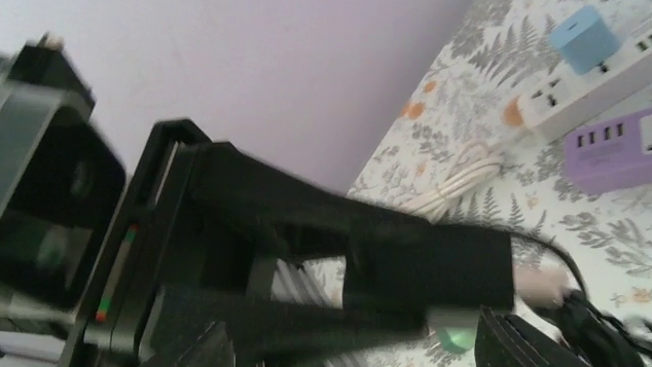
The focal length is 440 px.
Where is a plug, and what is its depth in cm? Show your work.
Pixel: (583, 40)
Edge pixels: (567, 19), (603, 67)
Size in the image = √((603 − 567)² + (67 − 19)²) = 60 px
True size ≈ 5.4 cm
Depth = focal length × true size ÷ size in the image = 440 × 5.4 ÷ 60 = 39.6 cm
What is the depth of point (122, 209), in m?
0.145
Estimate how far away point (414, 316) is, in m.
0.128
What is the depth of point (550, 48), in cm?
48.5
